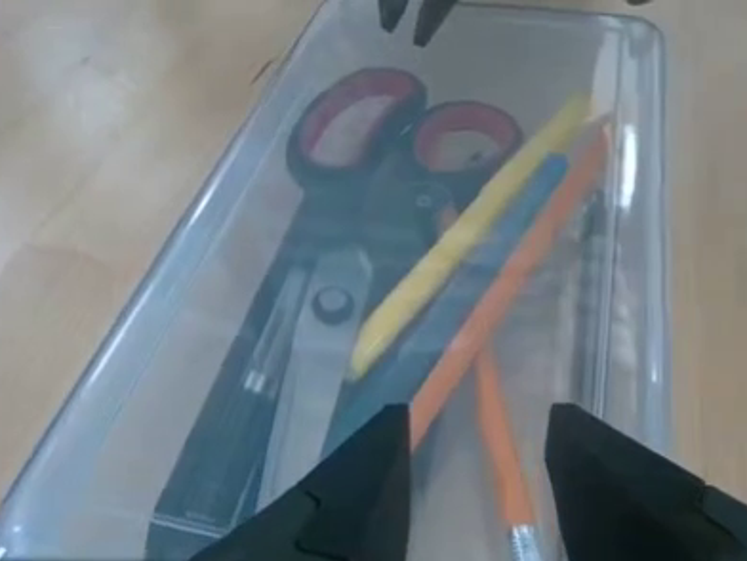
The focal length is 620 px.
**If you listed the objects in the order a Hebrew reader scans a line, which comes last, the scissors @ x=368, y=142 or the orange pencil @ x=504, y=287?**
the scissors

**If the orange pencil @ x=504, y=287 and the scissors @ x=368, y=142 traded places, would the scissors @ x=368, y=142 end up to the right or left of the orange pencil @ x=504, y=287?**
right

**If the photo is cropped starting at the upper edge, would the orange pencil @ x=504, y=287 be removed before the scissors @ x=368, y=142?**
no

